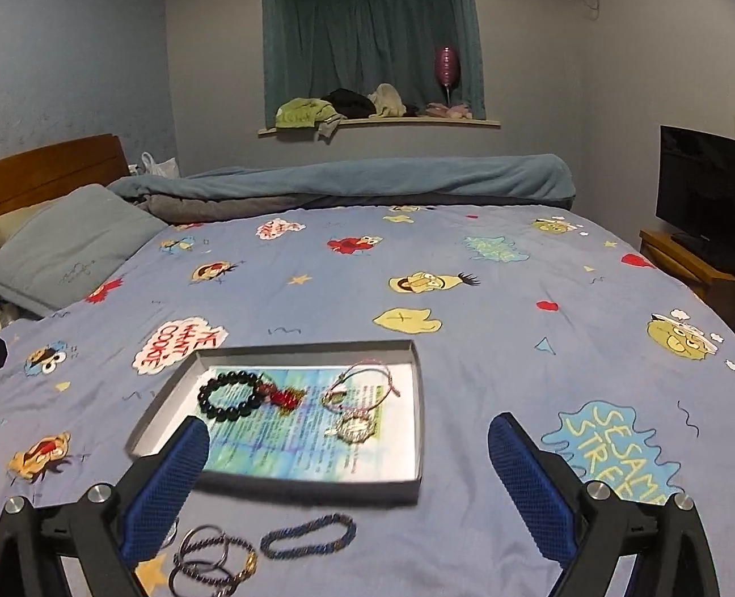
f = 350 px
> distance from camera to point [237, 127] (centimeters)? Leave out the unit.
211.0
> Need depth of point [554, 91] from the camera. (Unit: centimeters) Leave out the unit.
186.3
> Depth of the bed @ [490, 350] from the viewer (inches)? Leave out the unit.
16.7
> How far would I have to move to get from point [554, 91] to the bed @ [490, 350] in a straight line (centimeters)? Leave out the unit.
239.3
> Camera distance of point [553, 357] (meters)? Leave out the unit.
0.396
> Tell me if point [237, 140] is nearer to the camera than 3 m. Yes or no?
yes
